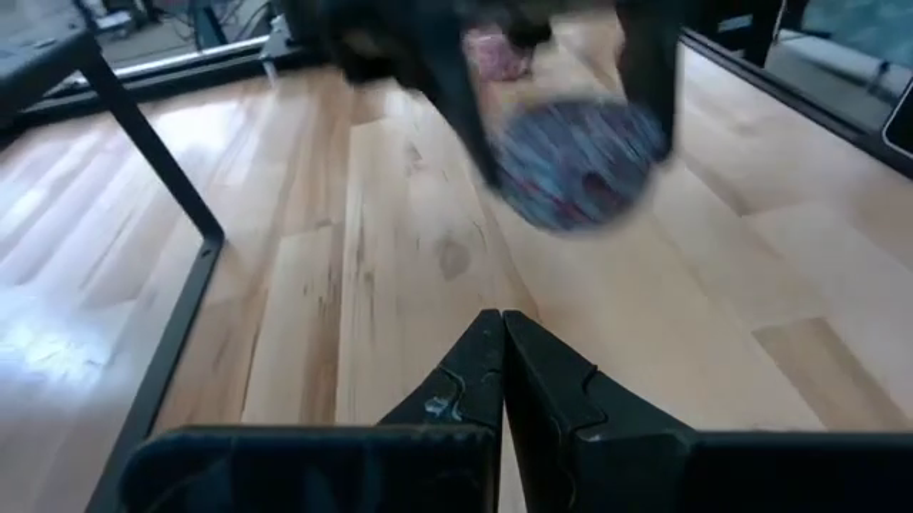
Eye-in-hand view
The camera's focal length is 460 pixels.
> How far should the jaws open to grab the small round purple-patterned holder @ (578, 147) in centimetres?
6 cm.
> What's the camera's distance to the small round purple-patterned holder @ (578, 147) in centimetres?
18 cm.
